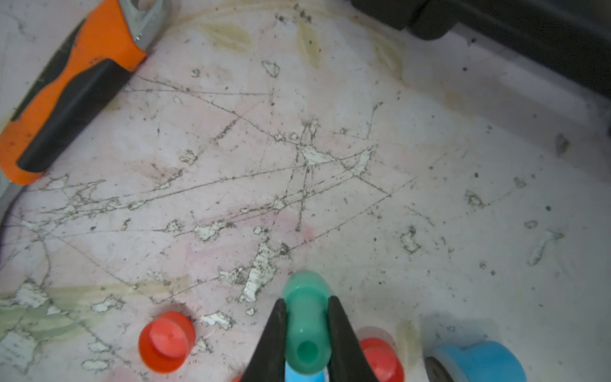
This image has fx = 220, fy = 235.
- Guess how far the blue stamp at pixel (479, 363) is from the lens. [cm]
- 9.8 cm
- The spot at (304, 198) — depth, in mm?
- 115 mm
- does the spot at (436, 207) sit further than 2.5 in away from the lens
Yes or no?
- yes
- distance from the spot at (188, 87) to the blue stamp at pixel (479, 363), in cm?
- 18.8 cm
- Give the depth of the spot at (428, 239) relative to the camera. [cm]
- 11.3 cm
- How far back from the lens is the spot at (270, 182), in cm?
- 11.5 cm
